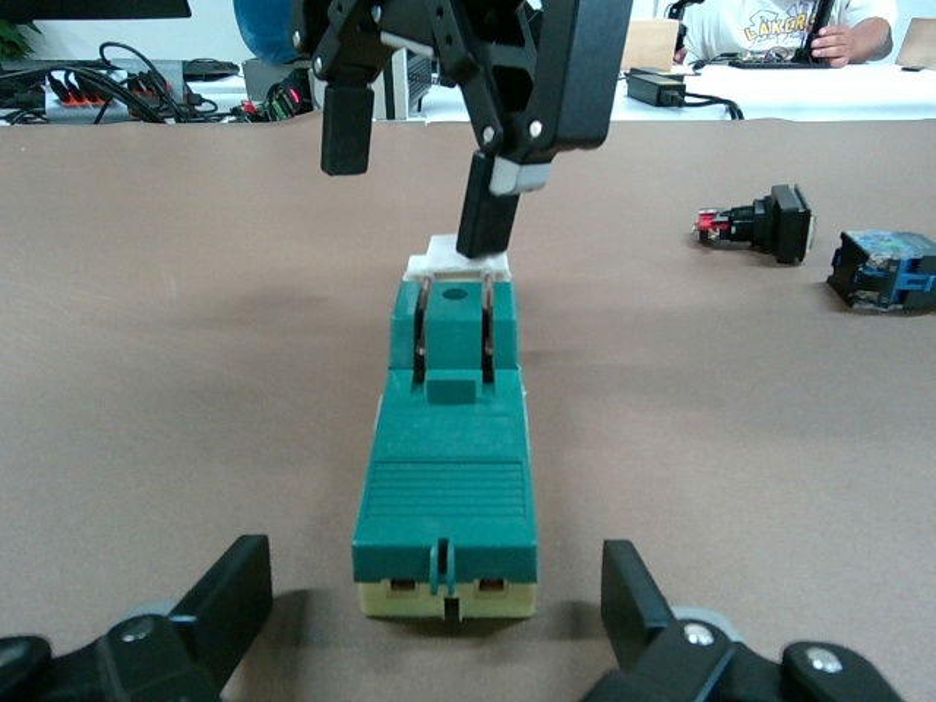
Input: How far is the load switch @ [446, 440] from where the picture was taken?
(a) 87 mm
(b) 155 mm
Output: (b)
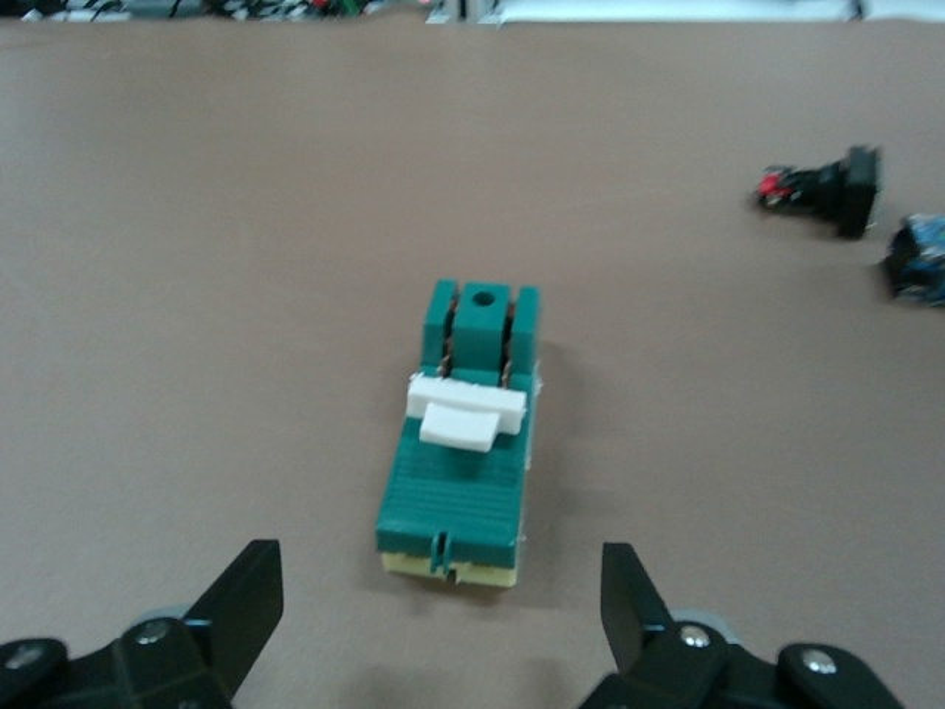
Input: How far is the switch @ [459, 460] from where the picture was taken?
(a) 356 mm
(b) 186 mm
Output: (b)
